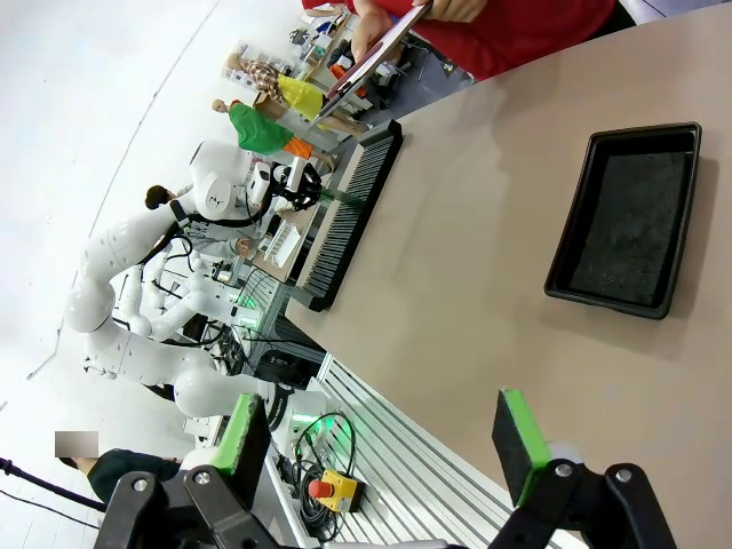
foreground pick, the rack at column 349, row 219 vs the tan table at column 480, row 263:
The tan table
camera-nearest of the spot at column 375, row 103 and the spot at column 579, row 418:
The spot at column 579, row 418
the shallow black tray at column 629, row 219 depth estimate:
13.1 inches
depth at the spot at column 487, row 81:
27.3 inches
